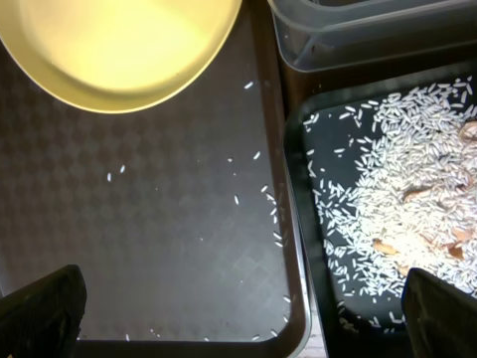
Q1. Distance the end effector must still advance to come level with the brown tray at pixel [193, 276]? Report lengths in mm. Roughly is fine.
A1. It's 127 mm.

Q2. Operator question: is the brown tray at pixel [193, 276] on the right of the gripper?
A2. no

